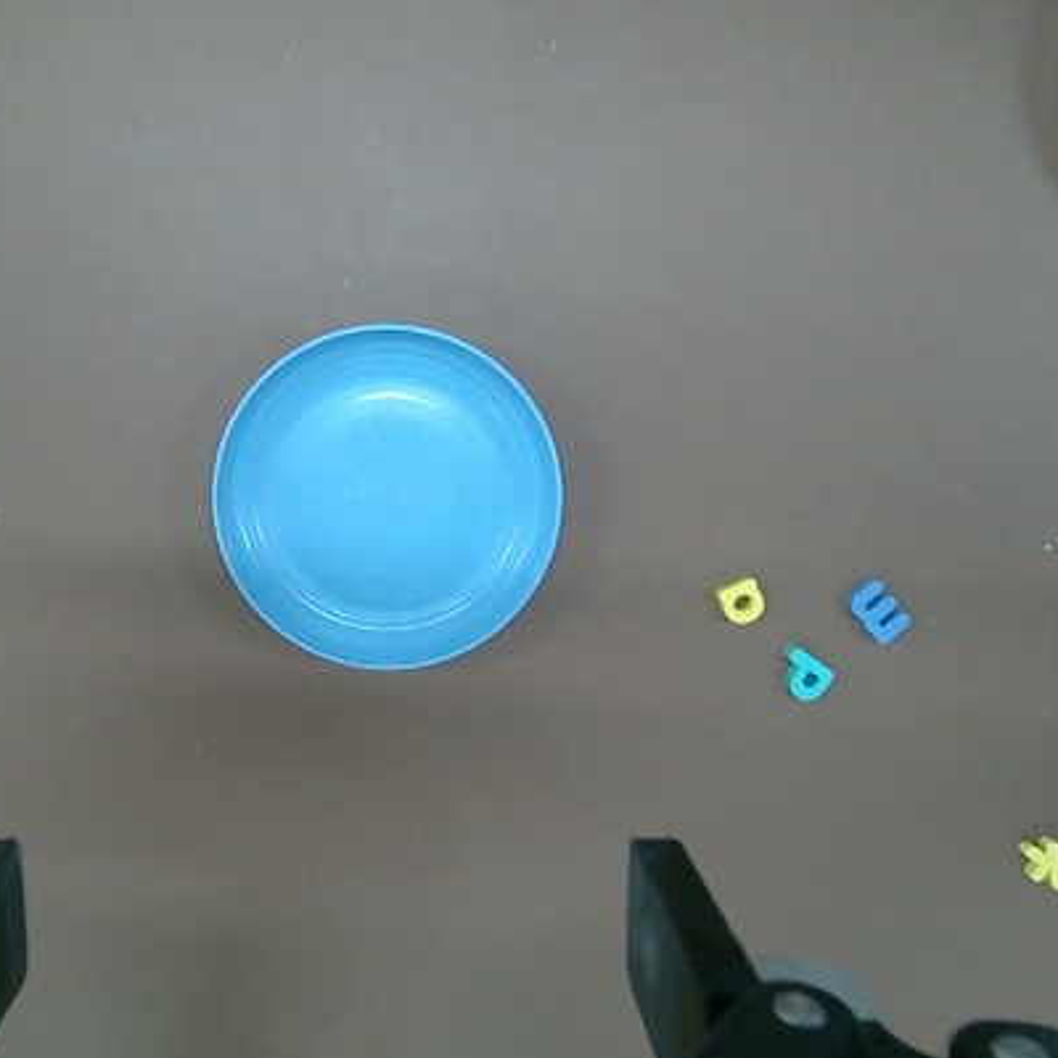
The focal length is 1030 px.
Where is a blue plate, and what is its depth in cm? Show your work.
Pixel: (387, 498)
Opposite edges: (212, 498), (562, 498)
Size in pixels = 562 - 212 = 350 px
True size ~ 19.8 cm
Depth = focal length * true size / size in pixels = 1030 * 19.8 / 350 = 58.3 cm
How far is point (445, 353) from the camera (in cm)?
57.9
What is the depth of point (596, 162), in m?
0.582
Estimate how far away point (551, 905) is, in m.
0.641
